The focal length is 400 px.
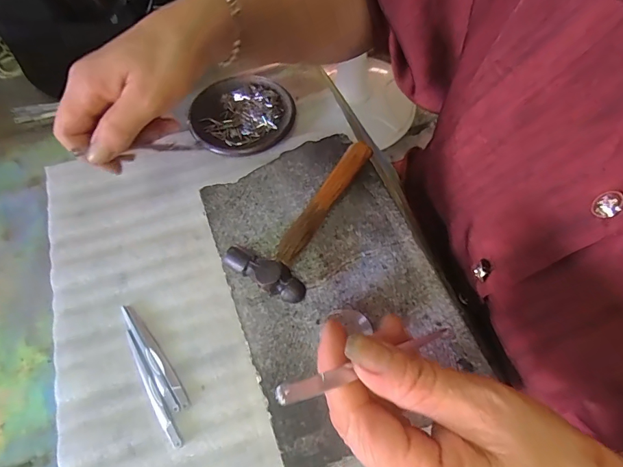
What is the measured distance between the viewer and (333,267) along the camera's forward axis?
0.31 metres

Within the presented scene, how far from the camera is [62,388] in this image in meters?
0.32

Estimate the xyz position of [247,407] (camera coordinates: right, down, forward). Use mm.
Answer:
(-50, 136, 313)

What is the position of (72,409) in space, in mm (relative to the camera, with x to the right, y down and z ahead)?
(-187, 137, 309)

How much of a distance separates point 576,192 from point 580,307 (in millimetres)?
61

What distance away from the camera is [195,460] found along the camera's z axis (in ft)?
0.97

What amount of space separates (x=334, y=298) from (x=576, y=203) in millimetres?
161

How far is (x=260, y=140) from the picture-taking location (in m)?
0.42

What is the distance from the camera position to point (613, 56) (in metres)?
0.19

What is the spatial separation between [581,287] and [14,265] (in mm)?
451

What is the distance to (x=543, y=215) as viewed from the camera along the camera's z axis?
0.759ft

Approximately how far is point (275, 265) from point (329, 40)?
205 millimetres

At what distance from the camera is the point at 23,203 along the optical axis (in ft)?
1.33

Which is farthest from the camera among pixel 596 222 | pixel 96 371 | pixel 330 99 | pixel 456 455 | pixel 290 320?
pixel 330 99

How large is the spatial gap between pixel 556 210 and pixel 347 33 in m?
0.23

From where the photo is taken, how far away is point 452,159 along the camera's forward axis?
279 mm

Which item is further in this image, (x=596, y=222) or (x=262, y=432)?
(x=262, y=432)

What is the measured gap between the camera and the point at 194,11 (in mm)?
266

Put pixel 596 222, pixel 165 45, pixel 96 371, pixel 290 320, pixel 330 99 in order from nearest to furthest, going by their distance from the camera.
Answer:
pixel 596 222 < pixel 165 45 < pixel 290 320 < pixel 96 371 < pixel 330 99

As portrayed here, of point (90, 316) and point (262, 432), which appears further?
point (90, 316)

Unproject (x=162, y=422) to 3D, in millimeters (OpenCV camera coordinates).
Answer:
(-114, 145, 304)

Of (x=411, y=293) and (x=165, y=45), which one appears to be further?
(x=411, y=293)

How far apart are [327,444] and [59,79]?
0.53 meters
